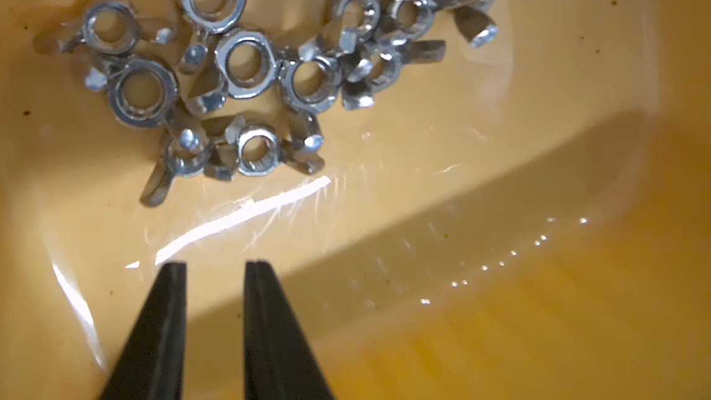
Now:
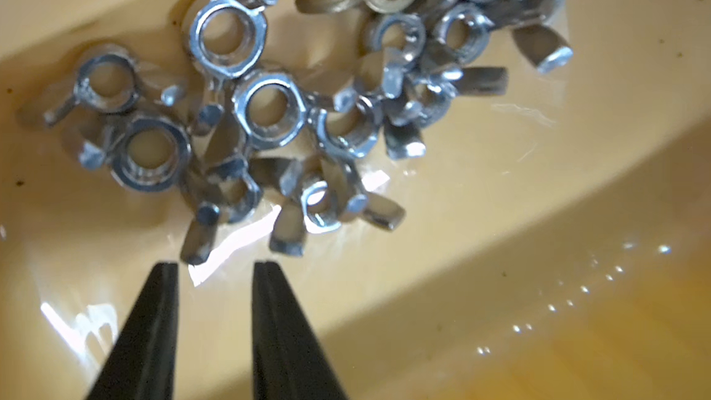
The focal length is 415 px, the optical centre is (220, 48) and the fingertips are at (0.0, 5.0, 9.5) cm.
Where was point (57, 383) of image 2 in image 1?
[43, 297]
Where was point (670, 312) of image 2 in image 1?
[584, 275]
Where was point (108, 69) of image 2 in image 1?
[111, 18]
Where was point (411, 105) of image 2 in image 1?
[363, 63]
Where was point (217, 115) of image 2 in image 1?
[202, 55]
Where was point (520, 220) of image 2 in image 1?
[460, 185]
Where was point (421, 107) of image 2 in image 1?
[372, 68]
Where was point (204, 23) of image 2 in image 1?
out of view
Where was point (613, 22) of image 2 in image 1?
[542, 18]
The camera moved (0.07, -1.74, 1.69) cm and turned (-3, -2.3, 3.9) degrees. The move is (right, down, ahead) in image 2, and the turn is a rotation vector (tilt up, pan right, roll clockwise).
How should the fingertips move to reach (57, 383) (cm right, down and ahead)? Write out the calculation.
Match in image 1: (43, 297)
Lens distortion: small
Corrected for the turn = (43, 297) rotated by (3, 2.3, -3.9) degrees = (83, 275)
Disparity in y = 275 − 383 = -108 px
Pixels from centre = 275 − 48 = 227 px
Depth = (focal length × move down − pixels from centre × move ahead) / disparity = (415 × (-1.74) − 227 × 1.69) / (-108) = (-722.1 − 383.63) / (-108) = -1105.73 / (-108) = 10.2 cm
Right of the camera ≈ -4.0 cm
Down from the camera ≈ 7.7 cm
From the fingertips = (right, down, depth) − fingertips = (-4.0, 7.7, 10.2) − (0.0, 5.0, 9.5) = (-4.0, 2.7, 0.7) cm
If I closed now, would that point be between the fingertips? no
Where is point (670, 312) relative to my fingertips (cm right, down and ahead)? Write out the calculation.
Match in image 1: (584, 275)
Lens distortion: small
Corrected for the turn = (584, 275) rotated by (3, 2.3, -3.9) degrees = (619, 230)
Disparity in y = 230 − 312 = -82 px
Pixels from centre = 230 − 48 = 182 px
Depth = (focal length × move down − pixels from centre × move ahead) / disparity = (415 × (-1.74) − 182 × 1.69) / (-82) = (-722.1 − 307.58) / (-82) = -1029.68 / (-82) = 12.6 cm
Right of the camera ≈ 13.8 cm
Down from the camera ≈ 7.5 cm
From the fingertips = (right, down, depth) − fingertips = (13.8, 7.5, 12.6) − (0.0, 5.0, 9.5) = (13.8, 2.5, 3.1) cm
If I closed now, would that point be between the fingertips? no
